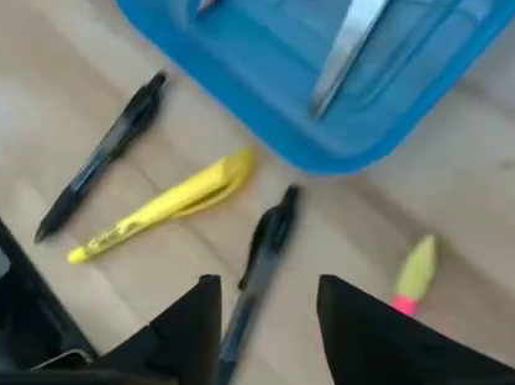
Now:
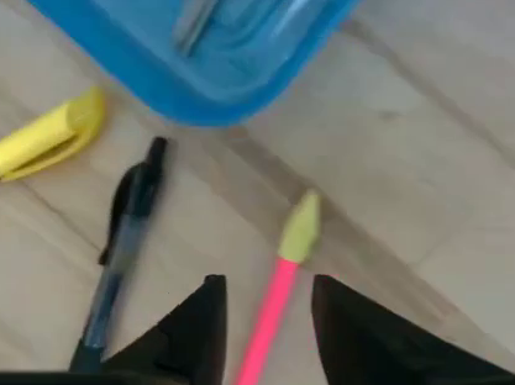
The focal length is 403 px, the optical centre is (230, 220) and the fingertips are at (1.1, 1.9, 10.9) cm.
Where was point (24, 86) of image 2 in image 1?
[194, 148]
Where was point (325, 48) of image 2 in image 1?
[435, 107]
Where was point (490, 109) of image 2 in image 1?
out of view
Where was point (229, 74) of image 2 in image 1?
[352, 133]
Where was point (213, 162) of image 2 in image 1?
[338, 206]
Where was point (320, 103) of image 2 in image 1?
[439, 154]
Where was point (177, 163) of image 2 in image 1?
[306, 207]
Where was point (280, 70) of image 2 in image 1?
[395, 127]
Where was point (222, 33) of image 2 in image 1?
[349, 101]
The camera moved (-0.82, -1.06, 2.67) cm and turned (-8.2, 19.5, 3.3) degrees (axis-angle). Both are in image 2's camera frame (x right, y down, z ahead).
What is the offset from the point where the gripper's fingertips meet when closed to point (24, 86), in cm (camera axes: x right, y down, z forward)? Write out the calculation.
Match in image 1: (194, 148)
Lens distortion: small, but there's too little parallax to triangulate reliably
Depth by eye ~ 15.6 cm
Right of the camera = (x - centre x) * depth / focal length = (24 - 230) * 15.6 / 403 = -8.0 cm
Down from the camera = (y - centre y) * depth / focal length = (86 - 220) * 15.6 / 403 = -5.2 cm
From the fingertips = (right, down, depth) - fingertips = (-8.0, -5.2, 15.6) - (1.1, 1.9, 10.9) = (-9.1, -7.1, 4.7) cm
Would closing now pinch that exact spot? no
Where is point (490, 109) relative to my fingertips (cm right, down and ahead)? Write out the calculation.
Match in image 1: out of view, so can't triangulate
Depth by eye ~ 12.7 cm
Right of the camera = (x - centre x) * depth / focal length = (490 - 230) * 12.7 / 403 = 8.2 cm
Down from the camera = (y - centre y) * depth / focal length = (109 - 220) * 12.7 / 403 = -3.5 cm
From the fingertips = (right, down, depth) - fingertips = (8.2, -3.5, 12.7) - (1.1, 1.9, 10.9) = (7.1, -5.4, 1.8) cm
Would closing now pinch that exact spot? no
